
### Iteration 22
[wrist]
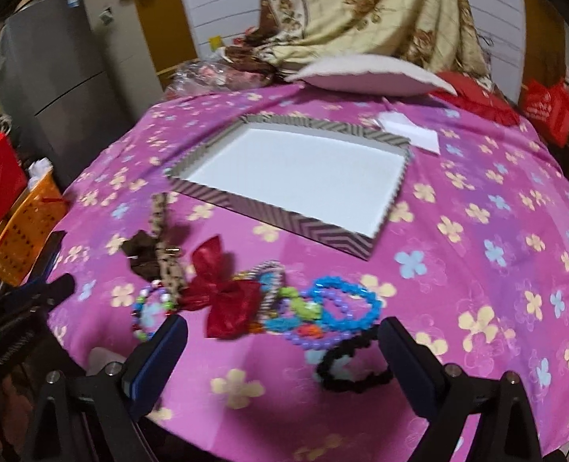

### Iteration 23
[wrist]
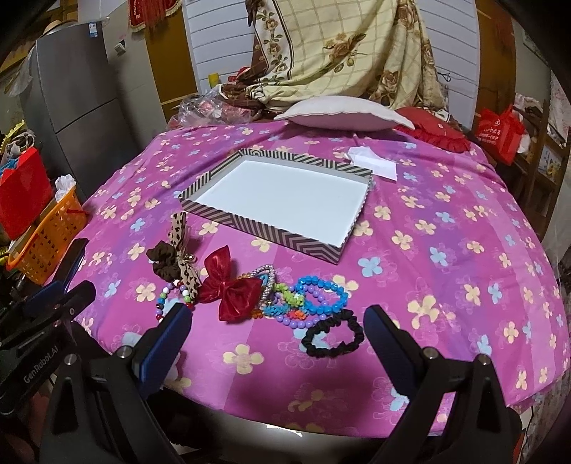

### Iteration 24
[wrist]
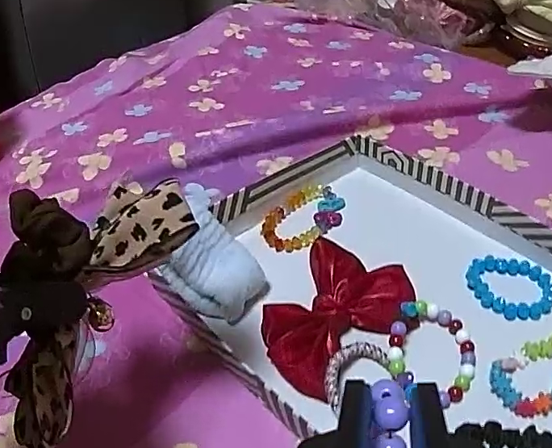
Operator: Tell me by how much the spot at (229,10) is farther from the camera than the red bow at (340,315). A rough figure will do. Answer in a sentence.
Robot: My estimate is 56 cm.
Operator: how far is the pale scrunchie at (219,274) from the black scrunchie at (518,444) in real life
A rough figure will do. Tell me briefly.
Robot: Best guess: 21 cm.
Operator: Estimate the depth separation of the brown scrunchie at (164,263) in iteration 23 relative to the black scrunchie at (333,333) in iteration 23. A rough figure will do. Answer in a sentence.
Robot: The brown scrunchie at (164,263) in iteration 23 sits 7 cm further back.
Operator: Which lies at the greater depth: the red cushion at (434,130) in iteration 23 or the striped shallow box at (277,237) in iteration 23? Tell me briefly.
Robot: the red cushion
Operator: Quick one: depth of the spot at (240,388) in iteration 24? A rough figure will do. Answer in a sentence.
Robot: I'd say 29 cm.
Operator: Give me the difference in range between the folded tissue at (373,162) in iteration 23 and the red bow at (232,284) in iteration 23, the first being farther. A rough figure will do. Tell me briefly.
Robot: 19 cm farther.
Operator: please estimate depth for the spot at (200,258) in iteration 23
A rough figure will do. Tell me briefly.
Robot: Estimated at 34 cm.
